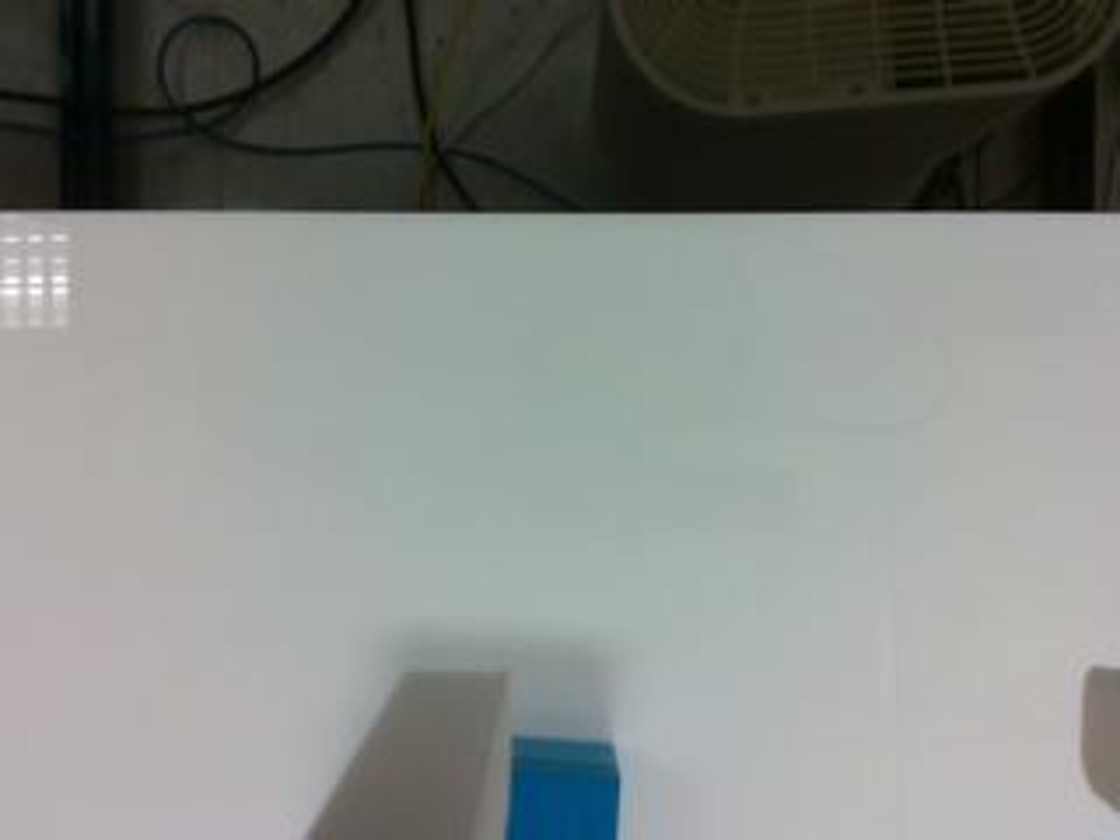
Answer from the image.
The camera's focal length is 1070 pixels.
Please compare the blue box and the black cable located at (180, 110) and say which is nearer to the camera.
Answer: the blue box
